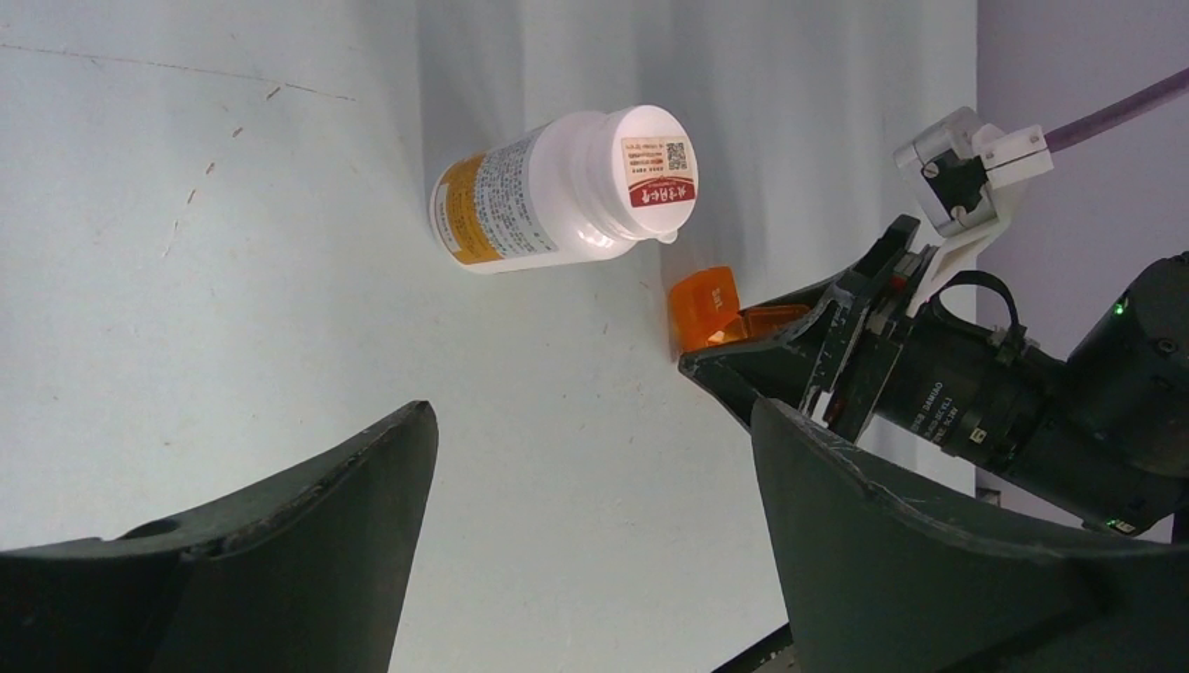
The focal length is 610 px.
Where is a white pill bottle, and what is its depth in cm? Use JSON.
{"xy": [551, 202], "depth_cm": 18.8}
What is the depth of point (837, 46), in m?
0.471
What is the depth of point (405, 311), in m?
0.241
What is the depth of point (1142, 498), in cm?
22.5
